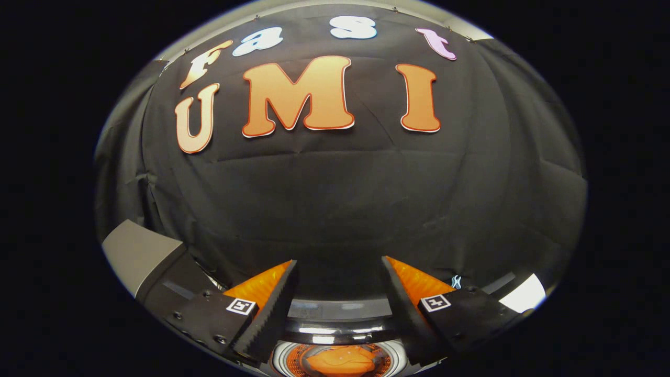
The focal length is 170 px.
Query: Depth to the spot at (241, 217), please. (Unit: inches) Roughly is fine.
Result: 25
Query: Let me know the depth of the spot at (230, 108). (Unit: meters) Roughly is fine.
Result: 0.46
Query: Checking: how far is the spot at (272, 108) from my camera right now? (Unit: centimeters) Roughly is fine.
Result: 46
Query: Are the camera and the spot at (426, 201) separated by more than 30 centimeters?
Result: yes
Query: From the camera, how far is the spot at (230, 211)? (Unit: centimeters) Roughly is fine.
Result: 62
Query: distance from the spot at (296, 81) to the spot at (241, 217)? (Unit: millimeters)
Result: 626
